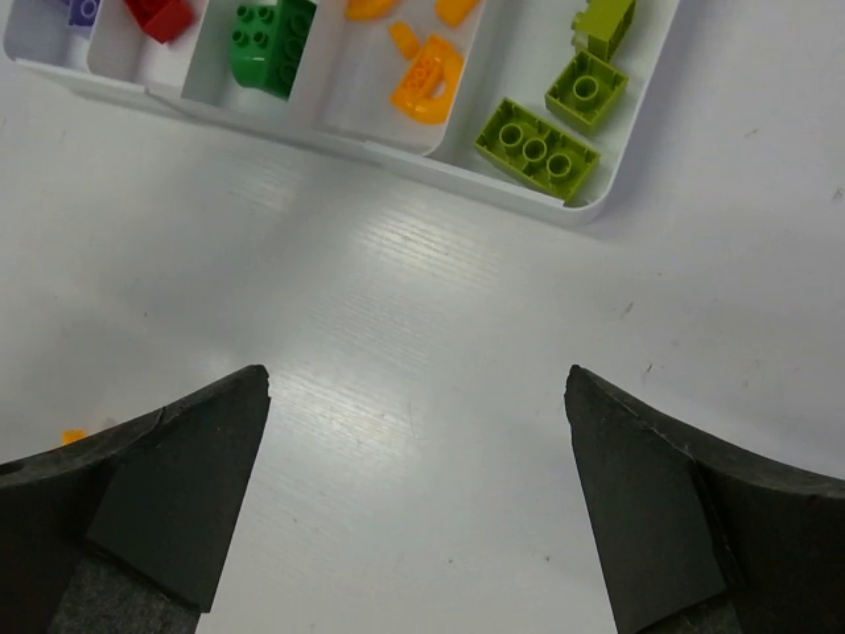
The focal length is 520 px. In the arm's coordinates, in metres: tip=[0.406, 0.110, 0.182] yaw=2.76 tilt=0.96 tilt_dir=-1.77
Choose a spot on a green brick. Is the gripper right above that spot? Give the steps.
Green brick: at (588, 89)
Spot straight below the gripper: (499, 361)
Offset right in the image ≈ 0.054 m
Offset up in the image ≈ 0.151 m
Image right, in the arm's axes = (cos(yaw), sin(yaw)) = (cos(2.76), sin(2.76)) = (-0.928, 0.372)
Image up, in the arm's axes = (-sin(yaw), cos(yaw)) = (-0.372, -0.928)
Move = offset right * image right + offset up * image up = 0.054 * (-0.928, 0.372) + 0.151 * (-0.372, -0.928) = (-0.106, -0.120) m
Goal = tip + move = (0.406, 0.110) + (-0.106, -0.120) = (0.300, -0.010) m
Length of the move = sqrt((-0.106)^2 + (-0.120)^2) = 0.160 m
Lined up (within 0.02 m)? 0.160 >= 0.02, so no
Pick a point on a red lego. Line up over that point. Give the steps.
Red lego: at (163, 19)
Spot straight below the gripper: (499, 361)
Offset right in the image ≈ -0.226 m
Offset up in the image ≈ 0.234 m
Image right, in the arm's axes = (cos(yaw), sin(yaw)) = (cos(2.76), sin(2.76)) = (-0.928, 0.372)
Image up, in the arm's axes = (-sin(yaw), cos(yaw)) = (-0.372, -0.928)
Move = offset right * image right + offset up * image up = -0.226 * (-0.928, 0.372) + 0.234 * (-0.372, -0.928) = (0.123, -0.301) m
Goal = tip + move = (0.406, 0.110) + (0.123, -0.301) = (0.529, -0.191) m
Length of the move = sqrt(0.123^2 + (-0.301)^2) = 0.325 m
Lined up before moving (within 0.02 m)? 0.325 >= 0.02, so no
